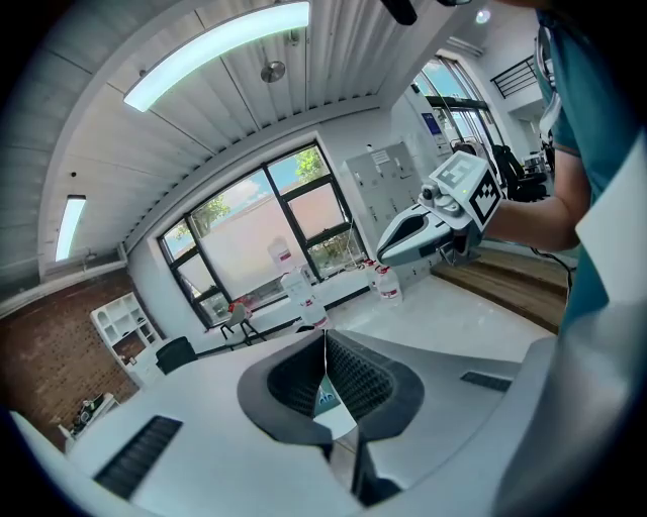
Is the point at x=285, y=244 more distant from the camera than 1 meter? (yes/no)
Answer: Yes.
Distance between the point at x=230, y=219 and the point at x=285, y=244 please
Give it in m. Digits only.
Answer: 1.35
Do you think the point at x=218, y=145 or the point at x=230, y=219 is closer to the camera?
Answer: point at x=218, y=145
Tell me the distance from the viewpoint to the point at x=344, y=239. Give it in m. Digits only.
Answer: 2.84
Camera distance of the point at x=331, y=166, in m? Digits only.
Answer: 2.44
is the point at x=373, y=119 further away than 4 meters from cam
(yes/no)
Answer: No.
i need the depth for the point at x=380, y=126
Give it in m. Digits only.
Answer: 2.16
